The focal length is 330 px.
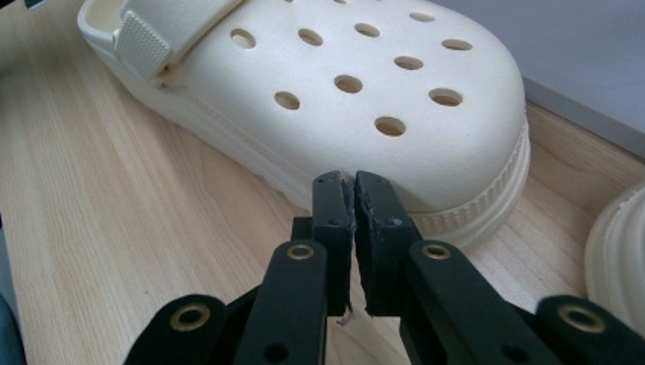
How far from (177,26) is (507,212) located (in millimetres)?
157

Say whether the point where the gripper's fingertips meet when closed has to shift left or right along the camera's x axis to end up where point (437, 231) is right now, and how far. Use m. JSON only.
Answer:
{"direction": "right", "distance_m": 0.032}

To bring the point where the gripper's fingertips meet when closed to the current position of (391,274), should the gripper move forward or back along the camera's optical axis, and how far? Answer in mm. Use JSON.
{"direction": "back", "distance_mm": 37}

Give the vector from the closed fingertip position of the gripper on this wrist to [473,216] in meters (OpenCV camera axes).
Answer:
(0.045, 0.006, 0.005)

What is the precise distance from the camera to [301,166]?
0.397ft

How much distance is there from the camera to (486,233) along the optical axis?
0.127 meters

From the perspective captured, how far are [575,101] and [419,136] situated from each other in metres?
0.100

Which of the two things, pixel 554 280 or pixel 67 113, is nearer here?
pixel 554 280

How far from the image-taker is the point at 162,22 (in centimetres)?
14.0

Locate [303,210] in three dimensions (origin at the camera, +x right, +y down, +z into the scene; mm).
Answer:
(-9, 14, 163)

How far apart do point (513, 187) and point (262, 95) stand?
0.103 m

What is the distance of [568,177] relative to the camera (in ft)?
0.476

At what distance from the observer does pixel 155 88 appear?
17.7cm

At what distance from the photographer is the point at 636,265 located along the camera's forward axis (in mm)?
103

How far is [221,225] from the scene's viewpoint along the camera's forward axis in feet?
0.556

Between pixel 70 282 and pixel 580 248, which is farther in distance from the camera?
pixel 70 282

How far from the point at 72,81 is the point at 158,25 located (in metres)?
0.169

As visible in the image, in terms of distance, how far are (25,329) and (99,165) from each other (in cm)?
9.5

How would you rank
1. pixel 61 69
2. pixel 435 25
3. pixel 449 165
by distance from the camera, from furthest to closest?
pixel 61 69 > pixel 435 25 > pixel 449 165

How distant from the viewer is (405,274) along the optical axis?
7.2cm

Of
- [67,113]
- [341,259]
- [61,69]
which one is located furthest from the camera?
[61,69]

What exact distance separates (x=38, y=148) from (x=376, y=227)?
261mm

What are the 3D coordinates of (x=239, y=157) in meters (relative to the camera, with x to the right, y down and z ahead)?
(-0.042, -0.013, 0.171)

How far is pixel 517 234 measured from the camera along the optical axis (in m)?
0.138

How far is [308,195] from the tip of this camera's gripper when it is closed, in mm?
29

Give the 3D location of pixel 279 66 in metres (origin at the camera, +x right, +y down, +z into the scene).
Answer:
(-0.017, -0.047, 0.135)
